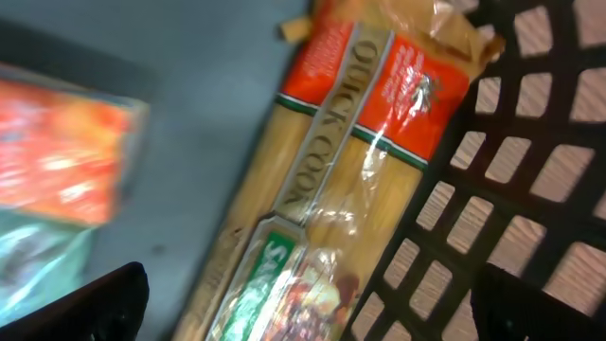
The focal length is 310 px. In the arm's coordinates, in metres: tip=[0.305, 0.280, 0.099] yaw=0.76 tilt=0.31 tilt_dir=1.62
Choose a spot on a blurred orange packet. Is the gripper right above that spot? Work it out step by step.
Blurred orange packet: pixel (57, 151)
Spot straight below the gripper: (280, 220)
Gap right in the picture ≈ -0.088 m
Gap up in the picture ≈ 0.035 m
Picture right, in the arm's axes = (cos(yaw), sin(yaw)) = (cos(0.76), sin(0.76)) = (0.725, 0.689)
Picture up, in the arm's axes = (-sin(yaw), cos(yaw)) = (-0.689, 0.725)
Move = gap right × picture right + gap up × picture up = -0.088 × (0.725, 0.689) + 0.035 × (-0.689, 0.725) = (-0.088, -0.035) m
Goal = tip + move = (0.305, 0.280) + (-0.088, -0.035) = (0.217, 0.245) m
Length of the move = √((-0.088)² + (-0.035)²) = 0.095 m
Lined up (within 0.02 m)? 0.095 ≥ 0.02, so no
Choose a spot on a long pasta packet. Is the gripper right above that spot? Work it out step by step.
Long pasta packet: pixel (322, 180)
Spot straight below the gripper: (280, 220)
Gap right in the picture ≈ 0.019 m
Gap up in the picture ≈ 0.020 m
Picture right, in the arm's axes = (cos(yaw), sin(yaw)) = (cos(0.76), sin(0.76)) = (0.725, 0.689)
Picture up, in the arm's axes = (-sin(yaw), cos(yaw)) = (-0.689, 0.725)
Move = gap right × picture right + gap up × picture up = 0.019 × (0.725, 0.689) + 0.020 × (-0.689, 0.725) = (0.000, 0.028) m
Goal = tip + move = (0.305, 0.280) + (0.000, 0.028) = (0.305, 0.308) m
Length of the move = √(0.000² + 0.028²) = 0.028 m
Lined up (within 0.02 m)? 0.028 ≥ 0.02, so no
